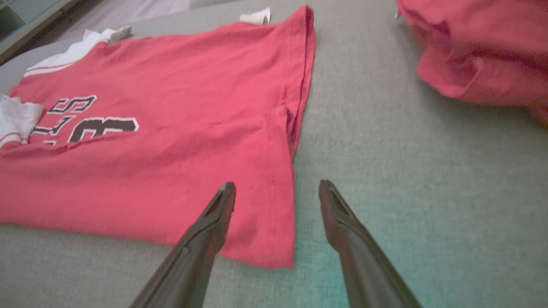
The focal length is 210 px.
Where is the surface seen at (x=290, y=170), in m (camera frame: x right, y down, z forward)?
(0.009, 0.000, 0.122)

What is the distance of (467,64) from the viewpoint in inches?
4.51

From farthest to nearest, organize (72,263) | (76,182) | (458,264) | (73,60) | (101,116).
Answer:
1. (73,60)
2. (101,116)
3. (76,182)
4. (72,263)
5. (458,264)

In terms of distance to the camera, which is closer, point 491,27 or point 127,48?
point 491,27

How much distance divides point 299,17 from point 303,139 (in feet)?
0.41

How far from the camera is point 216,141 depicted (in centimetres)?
14.9

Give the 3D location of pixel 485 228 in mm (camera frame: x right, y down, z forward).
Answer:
(114, 31, 108)

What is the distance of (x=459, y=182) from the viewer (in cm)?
12.1

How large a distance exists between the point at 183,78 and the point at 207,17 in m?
0.14

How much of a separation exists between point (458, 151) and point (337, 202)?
100mm

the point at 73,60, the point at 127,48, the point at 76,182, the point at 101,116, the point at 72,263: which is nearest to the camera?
the point at 72,263

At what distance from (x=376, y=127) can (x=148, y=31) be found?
0.33 metres

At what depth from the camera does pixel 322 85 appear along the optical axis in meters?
0.17

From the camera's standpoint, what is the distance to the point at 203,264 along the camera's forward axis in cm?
6.9

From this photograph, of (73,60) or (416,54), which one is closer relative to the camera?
(416,54)

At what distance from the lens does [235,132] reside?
0.482 ft

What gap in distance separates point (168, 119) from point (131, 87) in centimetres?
7.6

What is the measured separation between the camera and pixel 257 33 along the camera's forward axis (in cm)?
21.0

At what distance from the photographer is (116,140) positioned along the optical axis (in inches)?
6.62

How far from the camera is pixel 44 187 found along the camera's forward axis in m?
0.17

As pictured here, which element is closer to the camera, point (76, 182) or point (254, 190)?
point (254, 190)

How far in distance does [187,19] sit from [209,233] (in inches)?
13.10

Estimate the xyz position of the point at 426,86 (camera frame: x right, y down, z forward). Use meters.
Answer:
(0.115, -0.064, 0.156)
